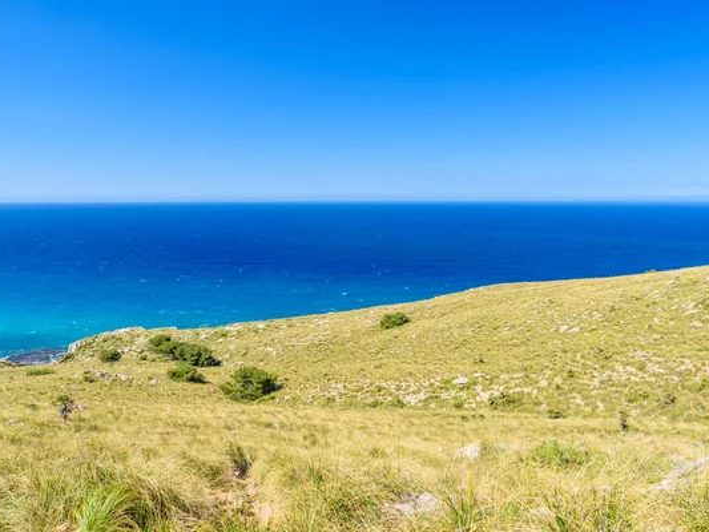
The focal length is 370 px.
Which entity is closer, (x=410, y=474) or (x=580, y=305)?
(x=410, y=474)

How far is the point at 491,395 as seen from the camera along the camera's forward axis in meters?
22.5

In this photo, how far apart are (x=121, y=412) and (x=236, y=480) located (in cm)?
1491

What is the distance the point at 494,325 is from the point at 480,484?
3111 centimetres

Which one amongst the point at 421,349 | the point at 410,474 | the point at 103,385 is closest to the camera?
the point at 410,474

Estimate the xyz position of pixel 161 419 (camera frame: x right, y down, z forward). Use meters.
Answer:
(-8.90, 7.13, 16.88)

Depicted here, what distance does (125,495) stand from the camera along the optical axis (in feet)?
14.8

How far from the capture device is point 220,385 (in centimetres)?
2869

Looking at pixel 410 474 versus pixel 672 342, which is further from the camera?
pixel 672 342

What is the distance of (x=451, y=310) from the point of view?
43.1 metres

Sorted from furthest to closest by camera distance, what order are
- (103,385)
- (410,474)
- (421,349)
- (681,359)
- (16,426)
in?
(421,349)
(103,385)
(681,359)
(16,426)
(410,474)

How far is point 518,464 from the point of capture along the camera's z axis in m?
7.11

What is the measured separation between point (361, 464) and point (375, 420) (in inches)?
530

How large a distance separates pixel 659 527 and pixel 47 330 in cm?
9446

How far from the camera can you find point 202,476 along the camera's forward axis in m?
6.27

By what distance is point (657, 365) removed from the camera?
70.9ft

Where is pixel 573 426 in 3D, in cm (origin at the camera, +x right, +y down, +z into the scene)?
(986, 726, 1701)

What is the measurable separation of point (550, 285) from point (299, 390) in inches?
1412

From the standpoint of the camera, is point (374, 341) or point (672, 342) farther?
point (374, 341)

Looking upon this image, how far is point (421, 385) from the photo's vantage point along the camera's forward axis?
83.2ft

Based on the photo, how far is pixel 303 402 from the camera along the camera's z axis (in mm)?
24950

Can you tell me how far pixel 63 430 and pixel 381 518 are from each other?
1430cm

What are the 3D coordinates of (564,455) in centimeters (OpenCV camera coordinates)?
(487, 443, 877)
